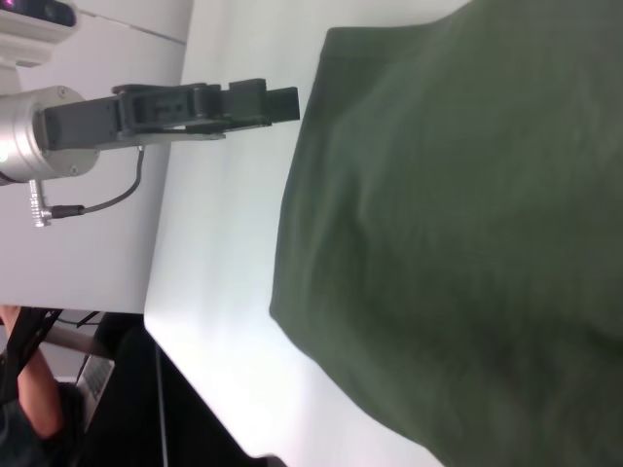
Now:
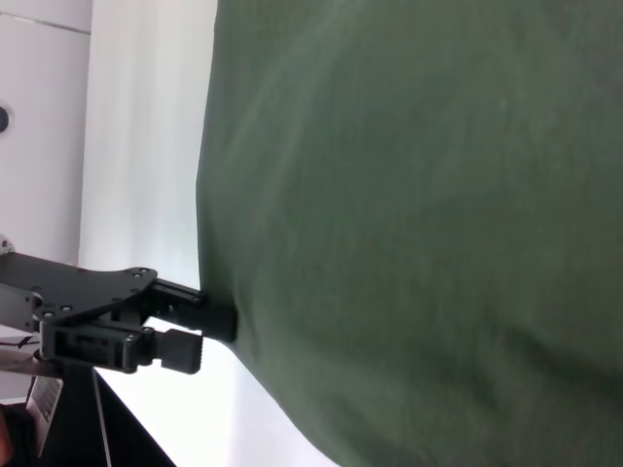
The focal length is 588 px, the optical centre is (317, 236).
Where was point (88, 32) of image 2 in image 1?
[178, 40]
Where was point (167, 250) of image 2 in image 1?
[240, 242]
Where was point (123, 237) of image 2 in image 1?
[197, 228]
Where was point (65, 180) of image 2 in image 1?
[145, 173]
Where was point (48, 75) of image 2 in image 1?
[139, 76]
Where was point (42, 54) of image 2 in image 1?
[136, 57]
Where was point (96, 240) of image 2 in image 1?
[171, 229]
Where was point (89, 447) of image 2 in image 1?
[132, 427]
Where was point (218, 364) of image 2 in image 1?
[280, 345]
